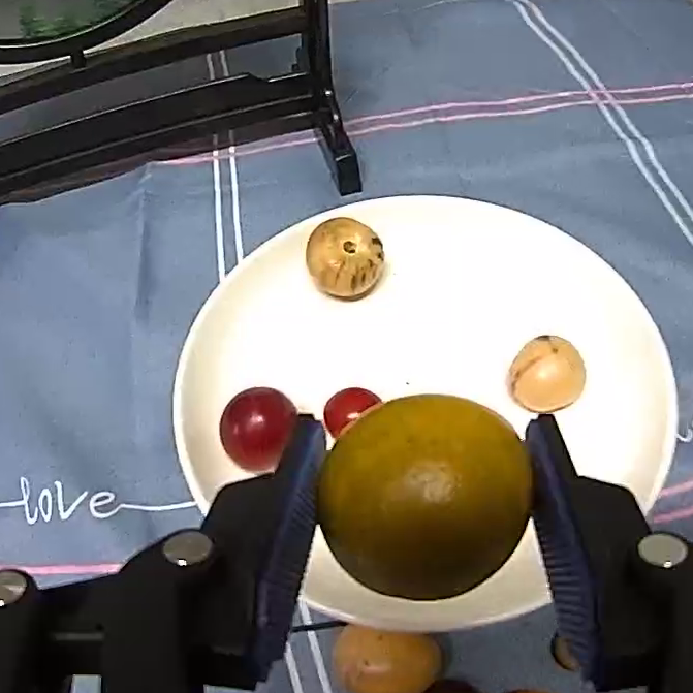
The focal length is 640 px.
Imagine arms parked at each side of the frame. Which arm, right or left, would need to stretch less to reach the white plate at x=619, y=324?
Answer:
right
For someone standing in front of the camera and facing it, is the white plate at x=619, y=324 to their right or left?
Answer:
left
